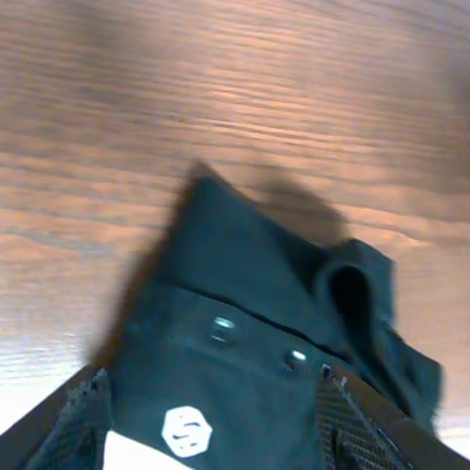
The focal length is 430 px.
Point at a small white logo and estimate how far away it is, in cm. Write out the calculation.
Location: (187, 430)
Edge pixels: (167, 444), (204, 419)
Size in pixels = √((204 − 167)² + (444 − 419)²) = 45 px
Physical size ≈ 2.3 cm
Depth = focal length × physical size ÷ size in pixels = 430 × 2.3 ÷ 45 = 22.0 cm
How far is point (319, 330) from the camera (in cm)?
25.4
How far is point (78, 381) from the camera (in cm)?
8.2
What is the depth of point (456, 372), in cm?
36.0
